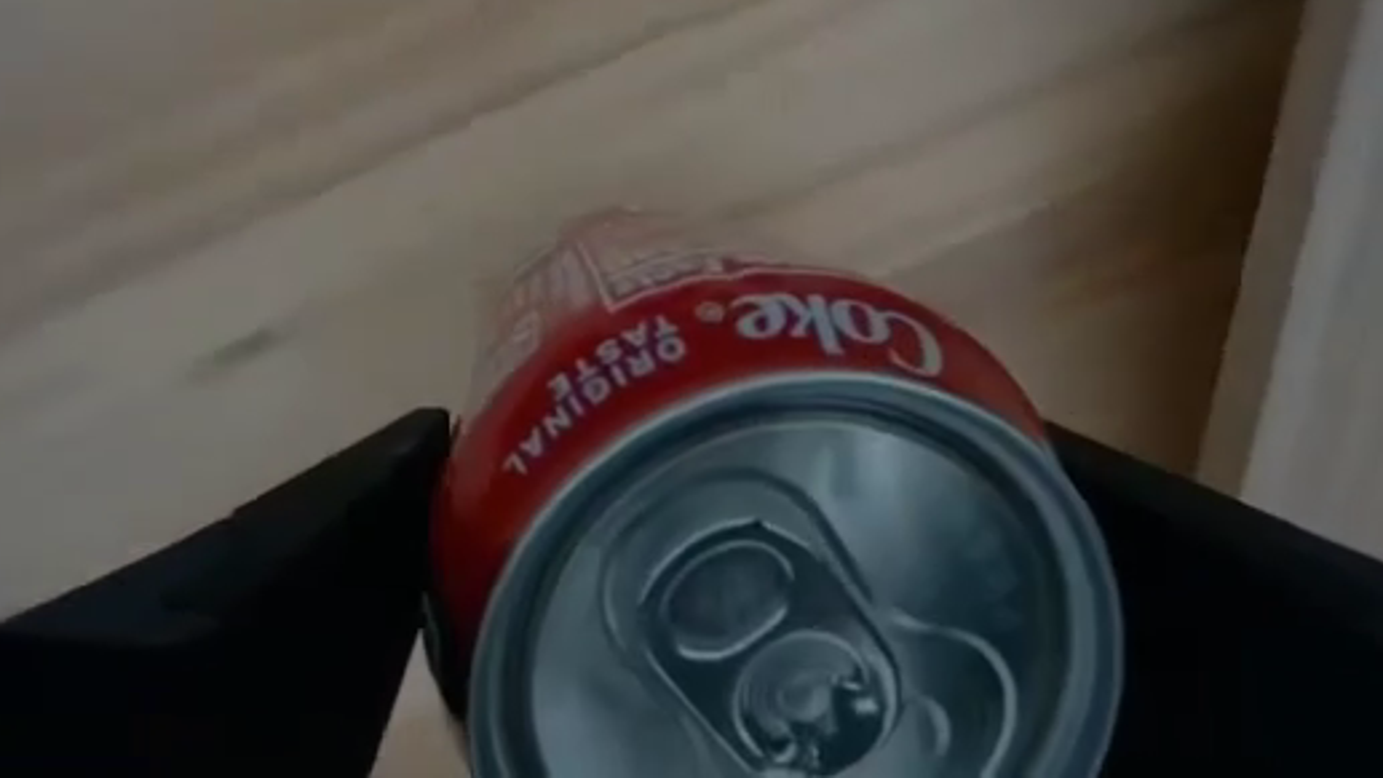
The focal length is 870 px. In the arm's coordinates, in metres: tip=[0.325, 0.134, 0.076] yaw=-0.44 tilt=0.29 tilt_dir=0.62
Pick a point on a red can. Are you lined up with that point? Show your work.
Red can: pixel (777, 573)
Spot straight below the gripper: (727, 455)
Gap right in the picture: about -0.003 m
Gap up in the picture: about 0.000 m
Picture right, in the arm's axes = (cos(yaw), sin(yaw)) = (cos(-0.44), sin(-0.44)) = (0.905, -0.426)
Picture up, in the arm's axes = (-sin(yaw), cos(yaw)) = (0.426, 0.905)
Move = gap right * picture right + gap up * picture up = -0.003 * (0.905, -0.426) + 0.000 * (0.426, 0.905) = (-0.003, 0.001) m
Goal = tip + move = (0.325, 0.134) + (-0.003, 0.001) = (0.322, 0.135) m
Distance to move = sqrt((-0.003)^2 + 0.001^2) = 0.003 m
Lined up (within 0.02 m)? 0.003 < 0.02, so yes
